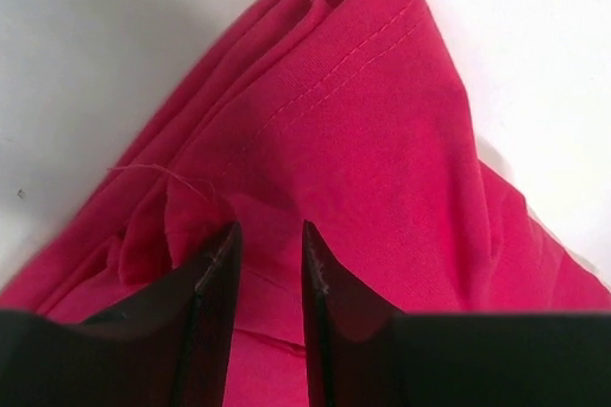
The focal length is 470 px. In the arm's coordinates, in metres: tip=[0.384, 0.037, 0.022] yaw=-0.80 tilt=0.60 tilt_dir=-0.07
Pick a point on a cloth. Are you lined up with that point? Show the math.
Cloth: at (323, 113)
Going straight down, the gripper lands at: (265, 225)
Offset right in the picture ≈ 0.020 m
Offset up in the picture ≈ 0.035 m
Picture right, in the arm's axes = (cos(yaw), sin(yaw)) = (cos(-0.80), sin(-0.80)) = (0.697, -0.717)
Picture up, in the arm's axes = (-sin(yaw), cos(yaw)) = (0.717, 0.697)
Move = offset right * picture right + offset up * picture up = 0.020 * (0.697, -0.717) + 0.035 * (0.717, 0.697) = (0.039, 0.010) m
Target = tip + move = (0.384, 0.037) + (0.039, 0.010) = (0.423, 0.047) m
Length of the move = sqrt(0.039^2 + 0.010^2) = 0.040 m
Lined up (within 0.02 m)? 0.040 >= 0.02, so no
